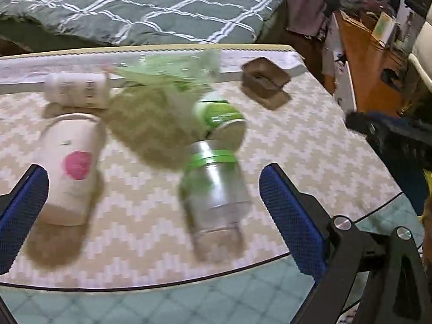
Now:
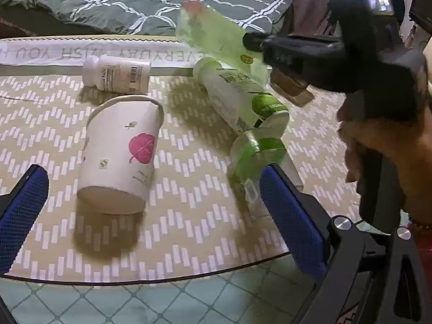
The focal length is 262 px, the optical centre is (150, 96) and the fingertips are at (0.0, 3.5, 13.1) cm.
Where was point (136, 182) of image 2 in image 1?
[68, 197]
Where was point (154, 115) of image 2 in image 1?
[91, 133]
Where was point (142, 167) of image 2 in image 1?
[76, 183]
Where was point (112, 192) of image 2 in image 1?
[49, 206]
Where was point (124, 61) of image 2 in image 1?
[81, 77]
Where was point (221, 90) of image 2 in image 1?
[177, 99]
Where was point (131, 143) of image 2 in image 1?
[65, 160]
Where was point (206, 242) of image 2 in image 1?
[147, 256]
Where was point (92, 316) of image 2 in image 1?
[37, 317]
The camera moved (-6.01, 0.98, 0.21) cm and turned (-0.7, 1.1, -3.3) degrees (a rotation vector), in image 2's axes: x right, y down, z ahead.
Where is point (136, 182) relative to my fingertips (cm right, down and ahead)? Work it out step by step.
Same point in image 1: (68, 197)
Lens distortion: too large to triangulate
Estimated depth ~ 17.9 cm
Right of the camera ~ -1.0 cm
Down from the camera ~ 6.1 cm
Offset = (right, down, depth) - fingertips = (-1.0, 6.1, 17.9) - (0.0, 3.5, 13.1) = (-1.0, 2.6, 4.8) cm
If I closed now, would that point be between the fingertips? no
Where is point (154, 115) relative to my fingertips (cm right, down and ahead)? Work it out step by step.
Same point in image 1: (91, 133)
Lens distortion: small
Without the rotation = (91, 133) rotated by (0.7, -1.1, 3.3) degrees = (84, 126)
Shift in x = 84 - 154 = -70 px
Pixels from centre = 84 - 150 = -66 px
Depth = (focal length * move right - pixels from centre * move ahead) / shift = (262 * (-6.01) - (-66) * 0.21) / (-70) = (-1574.62 - (-13.86)) / (-70) = -1560.76 / (-70) = 22.3 cm
Right of the camera = (x - centre x) * depth / focal length = (154 - 150) * 22.3 / 262 = 0.3 cm
Down from the camera = (y - centre y) * depth / focal length = (115 - 96) * 22.3 / 262 = 1.6 cm
Offset = (right, down, depth) - fingertips = (0.3, 1.6, 22.3) - (0.0, 3.5, 13.1) = (0.3, -1.9, 9.2) cm
If I closed now, would that point be between the fingertips? no
